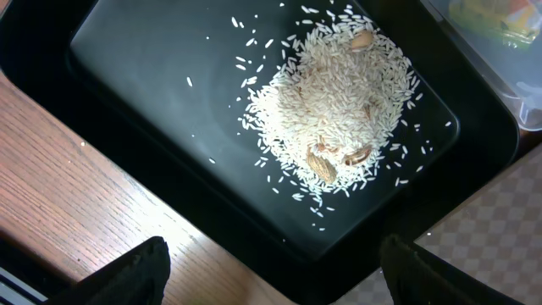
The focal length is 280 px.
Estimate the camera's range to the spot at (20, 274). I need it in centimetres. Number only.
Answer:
23.2
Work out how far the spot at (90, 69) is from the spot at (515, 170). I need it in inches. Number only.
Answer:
12.7
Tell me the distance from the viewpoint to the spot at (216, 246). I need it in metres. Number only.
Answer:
0.236
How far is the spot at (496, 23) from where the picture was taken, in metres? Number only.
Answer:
0.168
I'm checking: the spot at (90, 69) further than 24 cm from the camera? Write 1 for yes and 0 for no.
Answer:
0
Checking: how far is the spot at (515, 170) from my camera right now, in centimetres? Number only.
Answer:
20.9
